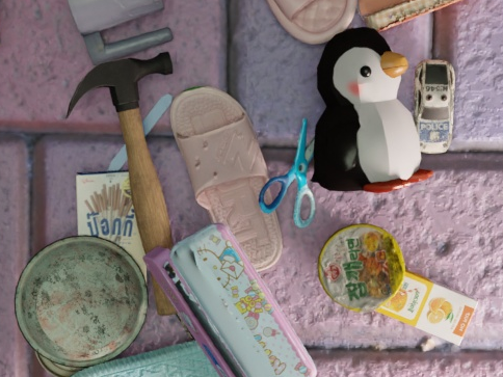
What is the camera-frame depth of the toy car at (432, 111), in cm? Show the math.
Edges: (434, 59), (434, 153)
Real size parallel to the image plane: about 11.4 cm
Apparent size = 153 - 59 = 94 px
Focal length: about 950 px
Depth = focal length * real size / apparent size = 950 * 11.4 / 94 = 115.2 cm
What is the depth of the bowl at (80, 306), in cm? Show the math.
Edges: (66, 237), (65, 376)
Real size parallel to the image plane: about 16.5 cm
Apparent size = sqrt((66 - 65)^2 + (376 - 237)^2) = 139 px
Depth = focal length * real size / apparent size = 950 * 16.5 / 139 = 112.8 cm
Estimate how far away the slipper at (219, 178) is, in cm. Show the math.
Edges: (198, 87), (262, 272)
Real size parallel to the image plane: about 23.5 cm
Apparent size = sqrt((262 - 198)^2 + (272 - 87)^2) = 196 px
Depth = focal length * real size / apparent size = 950 * 23.5 / 196 = 113.9 cm
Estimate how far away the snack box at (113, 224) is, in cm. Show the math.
Edges: (123, 171), (144, 278)
Real size parallel to the image plane: about 13.2 cm
Apparent size = sqrt((144 - 123)^2 + (278 - 171)^2) = 109 px
Depth = focal length * real size / apparent size = 950 * 13.2 / 109 = 115.0 cm
